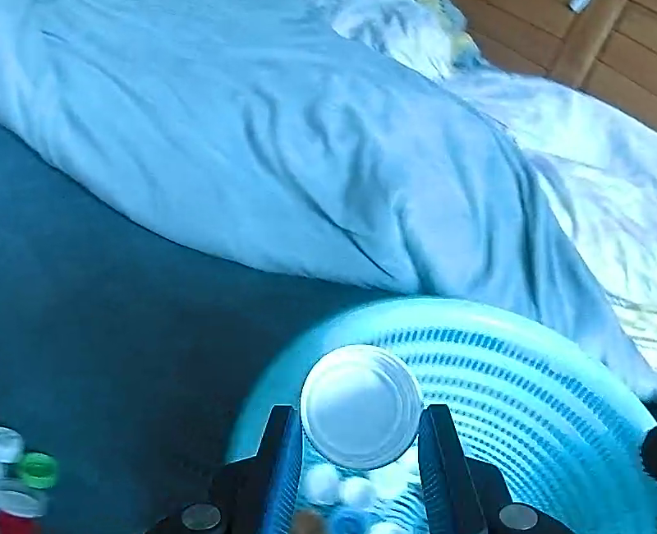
between the spot at column 144, row 424 and the spot at column 406, row 232 which is further from camera

The spot at column 406, row 232.

How far apart are the spot at column 406, row 232 and the spot at column 93, row 471 in real space, point to point?

Just about 38.7 centimeters.

the spot at column 93, row 471 vs the spot at column 172, row 74, which is further away

That's the spot at column 172, row 74.

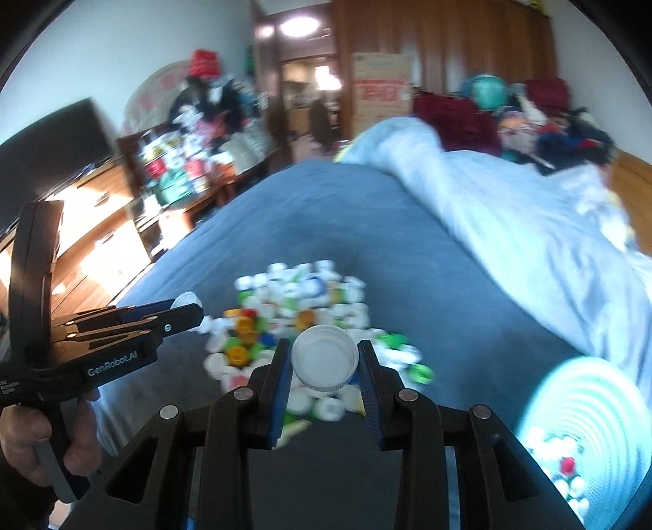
between the spot at column 191, row 259 and the spot at column 348, row 198 which is further from camera

The spot at column 348, row 198.

How far apart are the spot at column 321, row 134 and the spot at column 191, row 259 in real space, point to point?

Just about 376.2 centimeters.

the spot at column 169, row 364 vs the spot at column 463, row 176, which is further away

That's the spot at column 463, row 176.

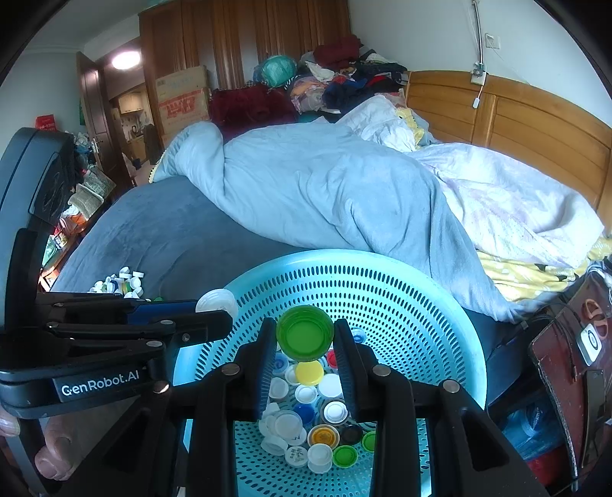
between the spot at column 125, row 168 and the spot at column 448, row 208 which is further from camera

The spot at column 125, row 168.

How far apart are the spot at column 125, row 168 and the spot at column 181, row 373 in real space, point to point?

Just about 318.6 centimeters.

the spot at column 173, row 194 vs the spot at column 346, row 289, which is further away

That's the spot at column 173, row 194.

